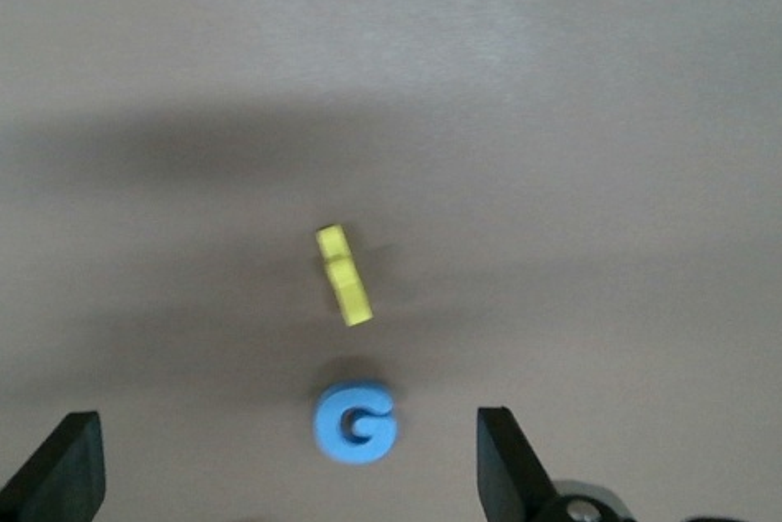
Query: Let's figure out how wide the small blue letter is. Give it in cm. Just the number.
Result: 3.2
